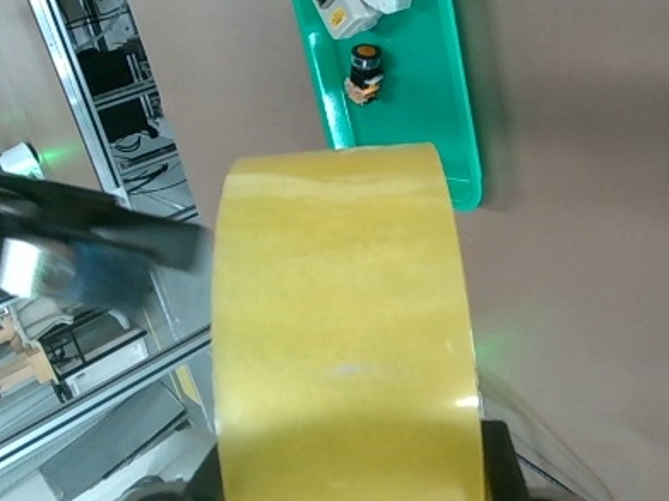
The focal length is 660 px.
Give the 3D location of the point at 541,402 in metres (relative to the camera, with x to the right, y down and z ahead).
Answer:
(0.261, 0.192, 0.818)

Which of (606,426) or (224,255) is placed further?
(606,426)

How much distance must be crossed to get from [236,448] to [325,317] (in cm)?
2.9

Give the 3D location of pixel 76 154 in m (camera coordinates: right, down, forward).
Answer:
(-0.760, -0.288, 2.057)

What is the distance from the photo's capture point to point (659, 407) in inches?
26.25

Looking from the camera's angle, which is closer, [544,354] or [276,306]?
[276,306]

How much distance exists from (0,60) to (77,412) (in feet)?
4.63

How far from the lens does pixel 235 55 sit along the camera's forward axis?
1.05m

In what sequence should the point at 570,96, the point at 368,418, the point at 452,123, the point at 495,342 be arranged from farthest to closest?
1. the point at 495,342
2. the point at 452,123
3. the point at 570,96
4. the point at 368,418

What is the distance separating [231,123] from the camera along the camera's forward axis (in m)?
1.16

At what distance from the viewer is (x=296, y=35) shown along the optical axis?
894mm

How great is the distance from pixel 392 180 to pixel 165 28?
3.826 ft

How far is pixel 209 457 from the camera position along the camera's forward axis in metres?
0.15

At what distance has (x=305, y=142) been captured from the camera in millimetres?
995

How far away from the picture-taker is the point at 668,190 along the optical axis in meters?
0.55

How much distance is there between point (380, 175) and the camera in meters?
0.15

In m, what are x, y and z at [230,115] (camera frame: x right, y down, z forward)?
(-0.175, -0.231, 1.148)

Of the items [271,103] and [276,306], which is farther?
[271,103]

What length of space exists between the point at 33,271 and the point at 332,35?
1.946ft

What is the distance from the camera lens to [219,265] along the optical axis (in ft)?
0.44

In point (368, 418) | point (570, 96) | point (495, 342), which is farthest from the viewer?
point (495, 342)

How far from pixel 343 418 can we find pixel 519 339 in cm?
71.8

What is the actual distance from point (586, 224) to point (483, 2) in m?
0.24
